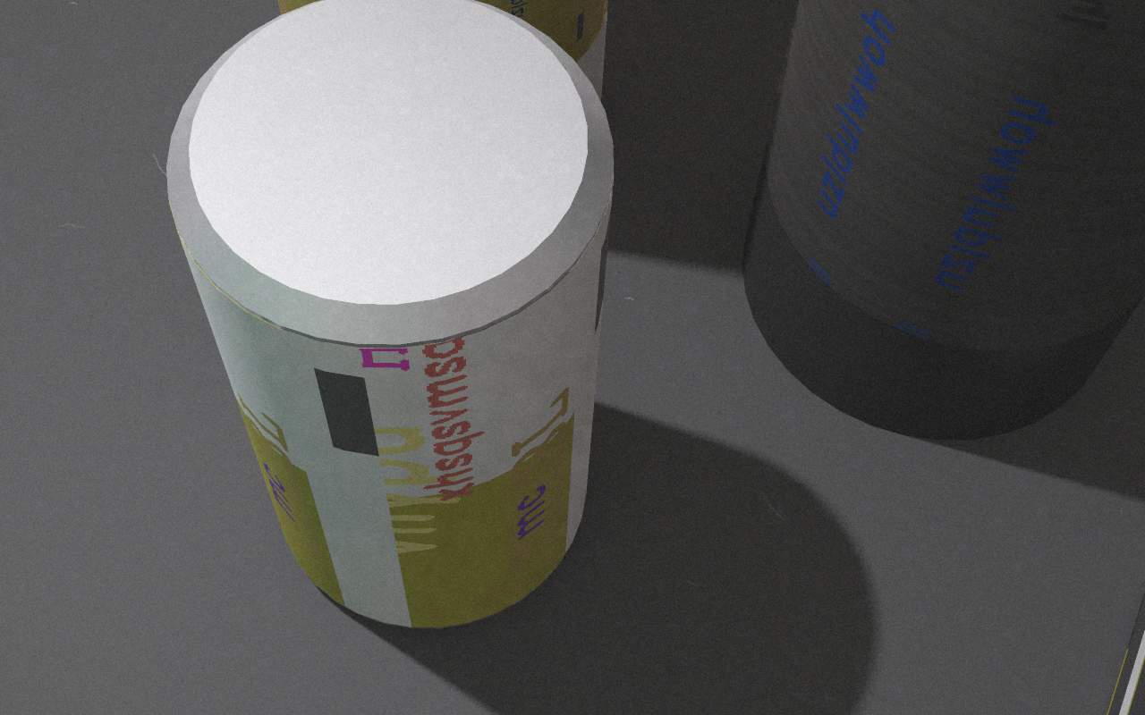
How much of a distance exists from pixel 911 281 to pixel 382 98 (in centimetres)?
11.6

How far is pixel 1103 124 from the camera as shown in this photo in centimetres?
23.6

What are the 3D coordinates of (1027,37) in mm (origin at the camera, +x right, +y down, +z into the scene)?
(69, -48, 225)

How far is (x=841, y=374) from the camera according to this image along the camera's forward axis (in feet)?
1.063

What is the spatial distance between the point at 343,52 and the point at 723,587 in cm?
14.6

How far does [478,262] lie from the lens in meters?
0.207

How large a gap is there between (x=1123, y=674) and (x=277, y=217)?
0.201m

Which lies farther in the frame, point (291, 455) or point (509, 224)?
point (291, 455)

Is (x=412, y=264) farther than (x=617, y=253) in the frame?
No

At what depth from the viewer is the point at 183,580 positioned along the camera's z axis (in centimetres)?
31.1

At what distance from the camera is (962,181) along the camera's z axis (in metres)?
0.257

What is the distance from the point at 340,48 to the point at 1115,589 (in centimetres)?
20.0

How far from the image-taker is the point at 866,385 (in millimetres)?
322

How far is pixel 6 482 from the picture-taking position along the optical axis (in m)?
0.321

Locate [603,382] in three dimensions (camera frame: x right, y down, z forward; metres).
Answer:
(0.007, 0.006, 0.337)

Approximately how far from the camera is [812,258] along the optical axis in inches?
11.97

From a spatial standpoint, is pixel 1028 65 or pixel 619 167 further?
pixel 619 167
